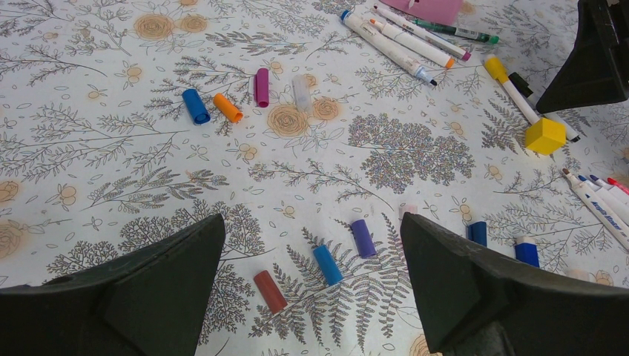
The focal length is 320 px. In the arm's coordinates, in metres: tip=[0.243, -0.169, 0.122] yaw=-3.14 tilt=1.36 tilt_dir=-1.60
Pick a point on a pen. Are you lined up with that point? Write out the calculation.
Pen: at (394, 33)
Spot straight below the gripper: (289, 272)
Offset right in the picture ≈ 0.112 m
Offset up in the picture ≈ 0.282 m
Picture right, in the arm's axes = (cos(yaw), sin(yaw)) = (cos(-3.14), sin(-3.14)) = (-1.000, -0.002)
Picture up, in the arm's axes = (-sin(yaw), cos(yaw)) = (0.002, -1.000)
Move = offset right * picture right + offset up * picture up = 0.112 * (-1.000, -0.002) + 0.282 * (0.002, -1.000) = (-0.111, -0.282) m
New position = tip + move = (0.243, -0.169) + (-0.111, -0.282) = (0.132, -0.451) m
Distance to move = sqrt((-0.111)^2 + (-0.282)^2) = 0.303 m
Lined up (within 0.02 m)? 0.303 >= 0.02, so no
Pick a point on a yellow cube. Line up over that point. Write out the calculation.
Yellow cube: at (544, 139)
Spot straight below the gripper: (289, 272)
Offset right in the picture ≈ 0.253 m
Offset up in the picture ≈ 0.137 m
Picture right, in the arm's axes = (cos(yaw), sin(yaw)) = (cos(-3.14), sin(-3.14)) = (-1.000, -0.002)
Picture up, in the arm's axes = (-sin(yaw), cos(yaw)) = (0.002, -1.000)
Move = offset right * picture right + offset up * picture up = 0.253 * (-1.000, -0.002) + 0.137 * (0.002, -1.000) = (-0.253, -0.138) m
New position = tip + move = (0.243, -0.169) + (-0.253, -0.138) = (-0.010, -0.307) m
Distance to move = sqrt((-0.253)^2 + (-0.138)^2) = 0.288 m
Already lined up (within 0.02 m)? 0.288 >= 0.02, so no
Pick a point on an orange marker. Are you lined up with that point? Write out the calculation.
Orange marker: at (223, 104)
Spot straight below the gripper: (289, 272)
Offset right in the picture ≈ -0.069 m
Offset up in the picture ≈ 0.149 m
Picture right, in the arm's axes = (cos(yaw), sin(yaw)) = (cos(-3.14), sin(-3.14)) = (-1.000, -0.002)
Picture up, in the arm's axes = (-sin(yaw), cos(yaw)) = (0.002, -1.000)
Move = offset right * picture right + offset up * picture up = -0.069 * (-1.000, -0.002) + 0.149 * (0.002, -1.000) = (0.069, -0.149) m
New position = tip + move = (0.243, -0.169) + (0.069, -0.149) = (0.312, -0.318) m
Distance to move = sqrt(0.069^2 + (-0.149)^2) = 0.164 m
Lined up (within 0.02 m)? 0.164 >= 0.02, so no
